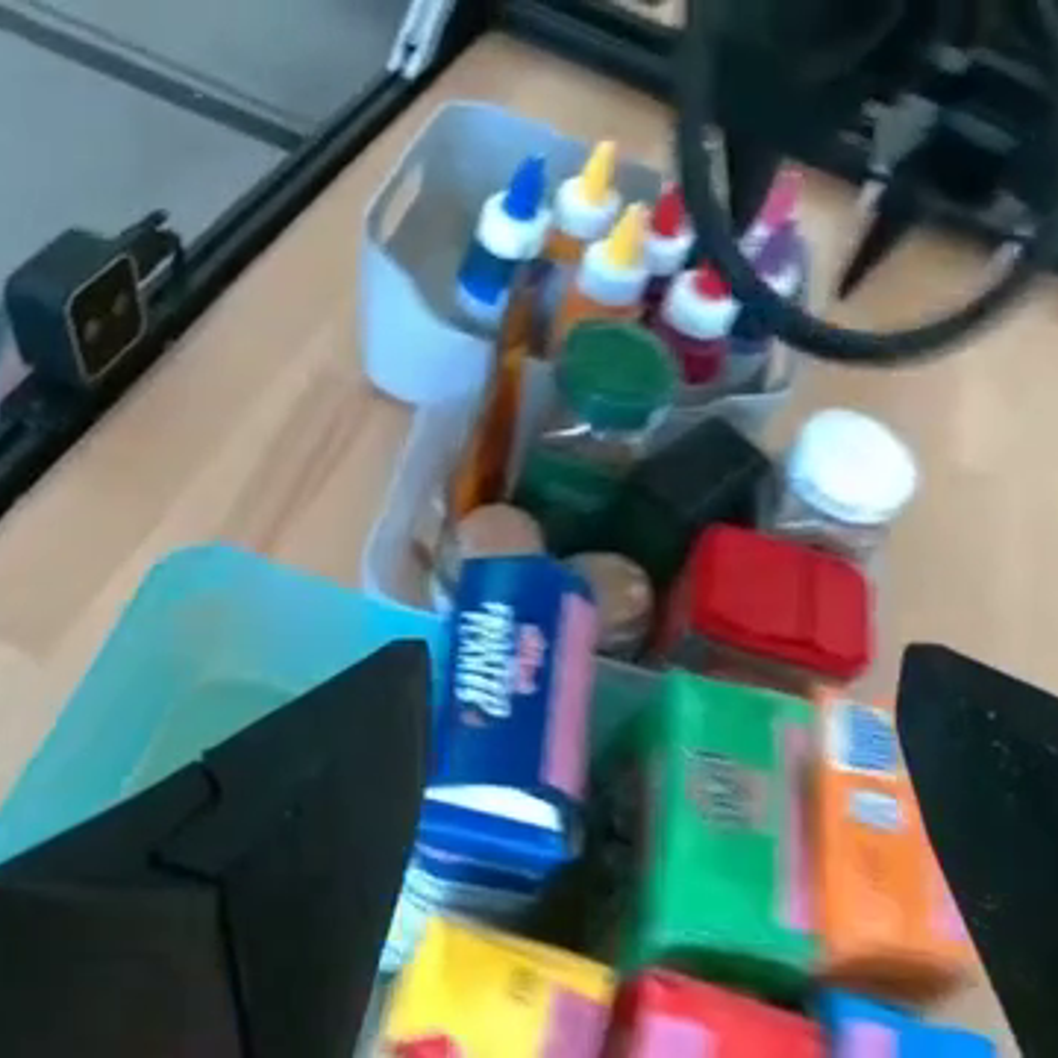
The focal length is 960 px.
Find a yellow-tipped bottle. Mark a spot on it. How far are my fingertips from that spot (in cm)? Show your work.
Where the fingertips would meet: pixel (680, 685), depth ≈ 10.9 cm
Yellow-tipped bottle: pixel (586, 204), depth ≈ 40.4 cm
Ahead = object depth - fingertip depth = 40.4 - 10.9 = 29.5 cm
Right of the fingertips ≈ -1.1 cm
Down from the fingertips ≈ -15.3 cm
Straight-line distance = sqrt(ahead^2 + right^2 + down^2) = sqrt(29.5^2 + (-1.1)^2 + (-15.3)^2) = 33.2 cm
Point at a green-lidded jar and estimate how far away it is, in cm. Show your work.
Position in the image: (612, 371)
Edge pixels: (549, 420), (639, 456)
Apparent size = sqrt((639 - 549)^2 + (456 - 420)^2) = 97 px
Real size ≈ 3.5 cm
Distance from the camera = focal length * real size / apparent size = 960 * 3.5 / 97 = 34.6 cm
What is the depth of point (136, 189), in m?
1.70
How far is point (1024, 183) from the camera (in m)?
0.28
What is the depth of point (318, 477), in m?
0.41
